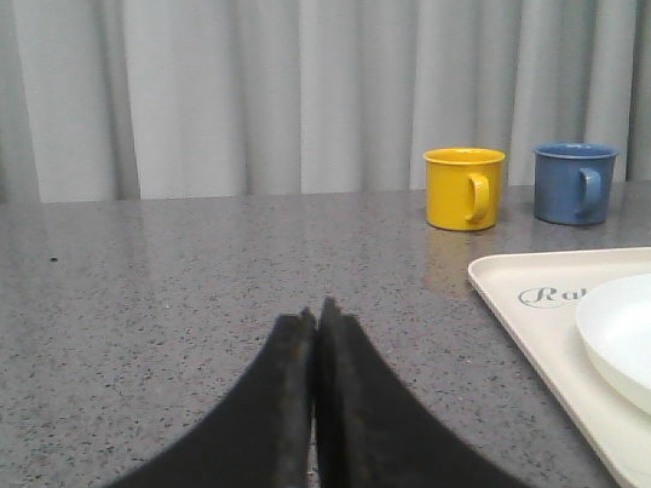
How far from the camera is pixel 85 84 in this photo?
66.6 centimetres

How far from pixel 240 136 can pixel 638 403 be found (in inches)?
20.80

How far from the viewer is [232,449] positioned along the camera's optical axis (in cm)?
7.1

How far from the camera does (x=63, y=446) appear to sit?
10.81 inches

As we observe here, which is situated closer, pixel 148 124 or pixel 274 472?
pixel 274 472

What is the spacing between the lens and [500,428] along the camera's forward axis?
279mm

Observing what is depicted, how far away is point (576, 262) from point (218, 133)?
42.0 centimetres

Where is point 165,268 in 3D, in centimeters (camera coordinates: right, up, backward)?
(-13.2, -2.0, -48.8)

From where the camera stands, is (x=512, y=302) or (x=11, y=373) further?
(x=512, y=302)

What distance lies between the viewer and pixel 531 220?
588 mm

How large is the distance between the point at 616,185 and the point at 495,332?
440mm

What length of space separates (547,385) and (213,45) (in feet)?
1.714

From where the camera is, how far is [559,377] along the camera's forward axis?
0.315 metres

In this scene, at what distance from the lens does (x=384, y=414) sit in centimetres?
8.1

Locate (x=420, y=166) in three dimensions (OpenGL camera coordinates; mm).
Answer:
(115, 94, -717)

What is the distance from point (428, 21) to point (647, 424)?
51.3 cm

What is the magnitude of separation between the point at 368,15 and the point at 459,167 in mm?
248

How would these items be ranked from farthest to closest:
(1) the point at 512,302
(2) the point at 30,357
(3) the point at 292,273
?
(3) the point at 292,273 > (1) the point at 512,302 > (2) the point at 30,357

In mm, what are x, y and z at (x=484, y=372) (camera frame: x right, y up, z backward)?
(86, -69, -325)

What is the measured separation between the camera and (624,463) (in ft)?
0.828

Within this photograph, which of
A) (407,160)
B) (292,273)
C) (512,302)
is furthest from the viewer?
(407,160)

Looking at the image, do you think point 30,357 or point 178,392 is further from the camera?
point 30,357

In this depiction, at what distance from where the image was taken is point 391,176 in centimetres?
72.9
